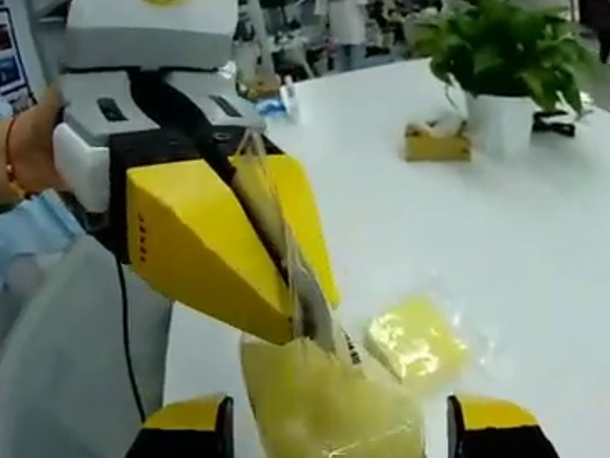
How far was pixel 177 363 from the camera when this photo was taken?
394 mm

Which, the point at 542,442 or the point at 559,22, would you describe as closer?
the point at 542,442

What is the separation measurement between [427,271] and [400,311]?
111 millimetres

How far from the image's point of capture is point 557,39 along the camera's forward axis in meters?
0.46

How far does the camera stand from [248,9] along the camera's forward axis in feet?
6.24

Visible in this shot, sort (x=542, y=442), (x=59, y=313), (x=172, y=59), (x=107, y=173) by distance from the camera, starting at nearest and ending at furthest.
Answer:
(x=542, y=442), (x=107, y=173), (x=172, y=59), (x=59, y=313)

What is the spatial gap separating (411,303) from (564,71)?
53.8 centimetres

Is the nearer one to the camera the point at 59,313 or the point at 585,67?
the point at 59,313

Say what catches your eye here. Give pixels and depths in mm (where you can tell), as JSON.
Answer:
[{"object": "potted plant", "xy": [503, 59], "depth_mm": 502}, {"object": "white table", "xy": [587, 218], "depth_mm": 416}, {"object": "yellow silicone block", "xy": [333, 455]}, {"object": "small yellow box", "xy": [437, 141], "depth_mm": 631}]

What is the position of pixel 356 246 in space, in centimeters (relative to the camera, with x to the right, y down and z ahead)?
(7.4, 2.5, 50.0)

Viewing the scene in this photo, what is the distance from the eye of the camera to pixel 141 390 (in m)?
0.36

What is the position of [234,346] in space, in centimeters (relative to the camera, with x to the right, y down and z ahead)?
(-8.5, 13.8, 39.9)

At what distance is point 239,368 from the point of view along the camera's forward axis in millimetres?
370

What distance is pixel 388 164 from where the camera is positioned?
0.69m

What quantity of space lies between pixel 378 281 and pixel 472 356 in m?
0.16

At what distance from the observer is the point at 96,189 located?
8.8 centimetres

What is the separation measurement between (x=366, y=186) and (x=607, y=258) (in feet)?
1.41

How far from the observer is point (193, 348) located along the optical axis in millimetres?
411
